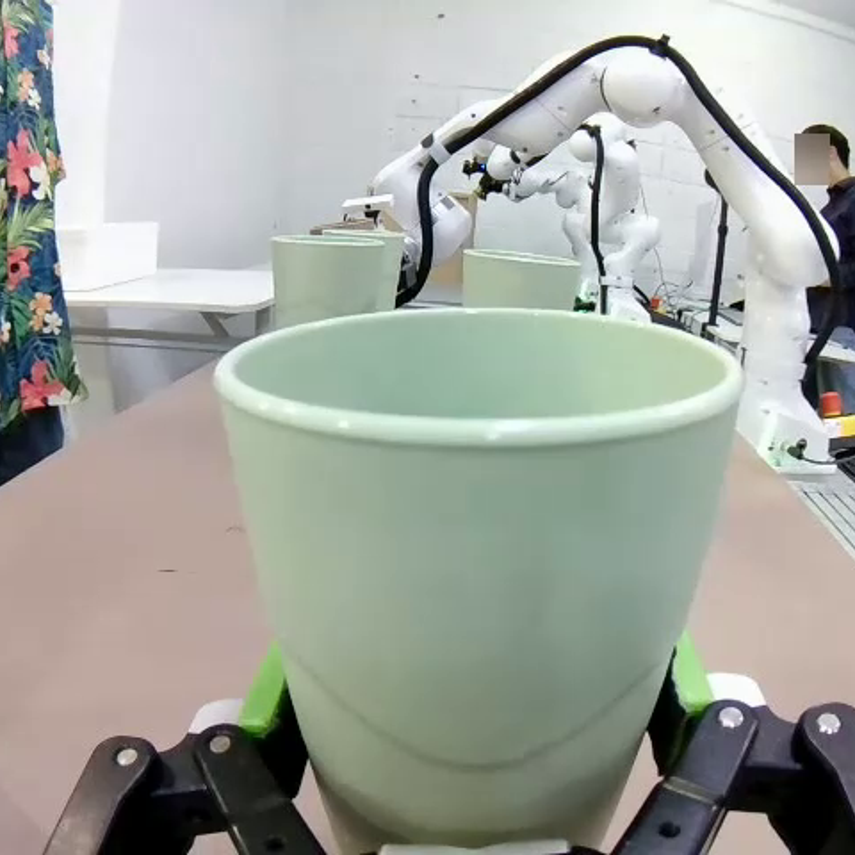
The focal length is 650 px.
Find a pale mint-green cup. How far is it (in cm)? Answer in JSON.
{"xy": [478, 490], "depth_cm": 6.5}
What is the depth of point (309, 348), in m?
0.114
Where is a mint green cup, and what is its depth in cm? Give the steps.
Pixel: (328, 275)
Opposite edges: (275, 283), (385, 275)
Size in the image = √((385 − 275)² + (283 − 275)²) = 110 px
Actual size ≈ 8.4 cm
Depth = focal length × actual size ÷ size in the image = 650 × 8.4 ÷ 110 = 49.6 cm
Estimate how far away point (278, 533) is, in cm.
7.8
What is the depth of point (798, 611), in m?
0.318
